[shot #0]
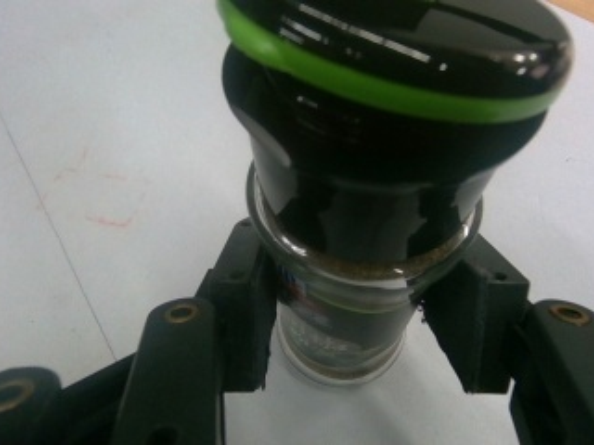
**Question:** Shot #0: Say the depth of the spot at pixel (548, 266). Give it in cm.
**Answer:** 14.5 cm

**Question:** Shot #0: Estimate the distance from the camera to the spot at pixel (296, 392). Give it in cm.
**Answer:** 12.7 cm

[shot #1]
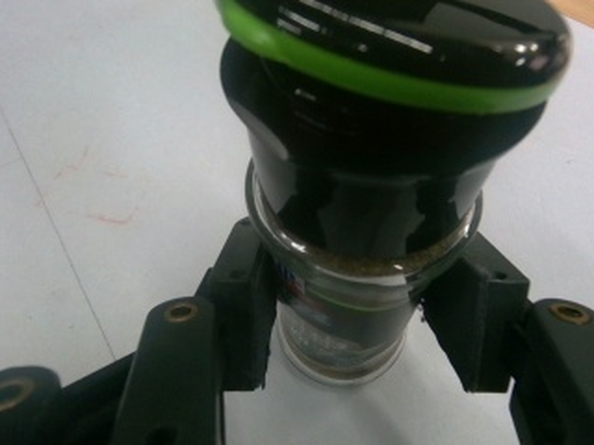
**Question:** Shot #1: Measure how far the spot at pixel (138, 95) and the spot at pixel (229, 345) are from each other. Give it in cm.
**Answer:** 17.5 cm

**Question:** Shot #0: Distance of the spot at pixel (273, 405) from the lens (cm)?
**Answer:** 12.5 cm

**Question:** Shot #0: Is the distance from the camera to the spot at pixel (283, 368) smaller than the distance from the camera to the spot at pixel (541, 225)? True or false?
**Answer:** True

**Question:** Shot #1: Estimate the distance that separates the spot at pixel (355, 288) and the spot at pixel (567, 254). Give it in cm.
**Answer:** 12.5 cm

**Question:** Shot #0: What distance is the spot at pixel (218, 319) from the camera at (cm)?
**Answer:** 6.8 cm

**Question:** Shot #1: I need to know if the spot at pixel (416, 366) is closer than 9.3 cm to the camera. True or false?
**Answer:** False

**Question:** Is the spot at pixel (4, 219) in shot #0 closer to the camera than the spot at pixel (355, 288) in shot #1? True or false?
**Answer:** False

